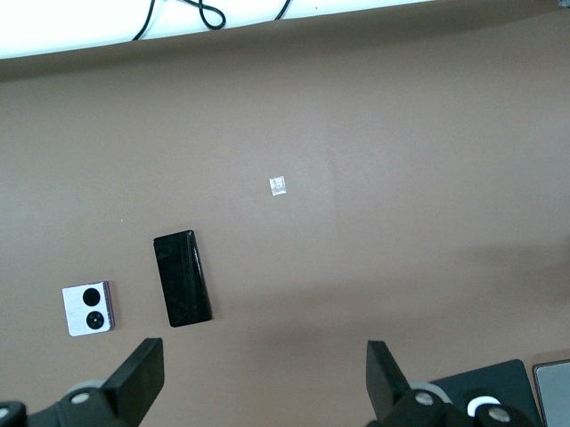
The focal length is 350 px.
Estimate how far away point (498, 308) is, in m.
0.561
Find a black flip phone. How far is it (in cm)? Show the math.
Location: (187, 300)
Edges: (172, 234), (191, 323)
Size in pixels = √((191 − 172)² + (323 − 234)²) = 91 px
Actual size ≈ 15.5 cm
Depth = focal length × actual size / size in pixels = 350 × 15.5 / 91 = 59.6 cm
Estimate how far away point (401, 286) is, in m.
0.572
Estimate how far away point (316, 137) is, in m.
0.582
